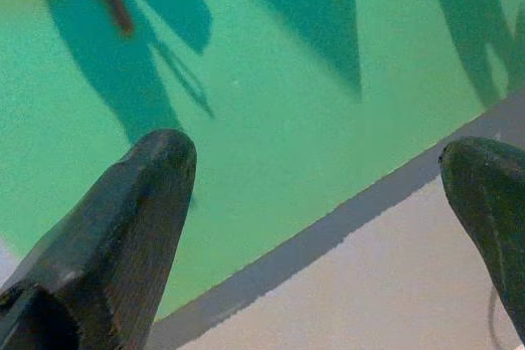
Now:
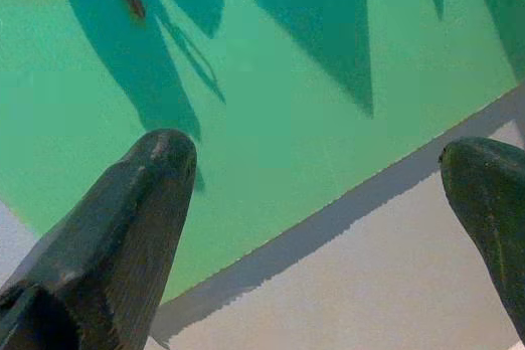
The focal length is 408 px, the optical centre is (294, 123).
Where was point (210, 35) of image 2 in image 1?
[199, 53]
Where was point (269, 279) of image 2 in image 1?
[262, 295]
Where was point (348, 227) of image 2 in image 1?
[341, 241]
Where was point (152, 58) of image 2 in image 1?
[139, 76]
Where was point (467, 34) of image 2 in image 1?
[459, 47]
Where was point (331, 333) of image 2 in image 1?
[326, 348]
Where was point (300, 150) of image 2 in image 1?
[292, 165]
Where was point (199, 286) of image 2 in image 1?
[190, 304]
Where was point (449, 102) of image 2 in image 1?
[442, 114]
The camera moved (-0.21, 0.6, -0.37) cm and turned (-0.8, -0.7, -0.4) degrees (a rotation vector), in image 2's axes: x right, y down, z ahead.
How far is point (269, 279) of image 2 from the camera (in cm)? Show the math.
In image 1: (262, 295)
Lens distortion: small
Without the rotation = (262, 295) rotated by (0.8, 0.7, 0.4) degrees = (266, 288)
Parallax in y = 288 - 279 = 9 px, too small to triangulate
Estimated depth ≈ 32.7 cm
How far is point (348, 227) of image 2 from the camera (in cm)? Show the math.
In image 1: (341, 241)
Lens distortion: small
Without the rotation = (341, 241) rotated by (0.8, 0.7, 0.4) degrees = (345, 235)
Parallax in y = 235 - 227 = 8 px, too small to triangulate
Estimated depth ≈ 34.8 cm
